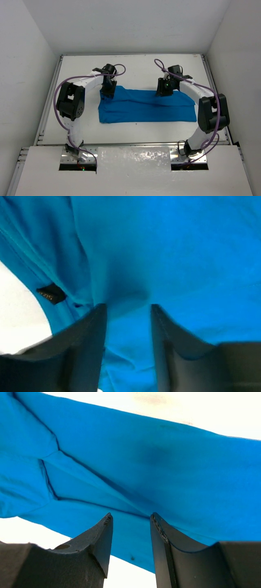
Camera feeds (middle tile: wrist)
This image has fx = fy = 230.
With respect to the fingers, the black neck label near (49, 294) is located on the left.
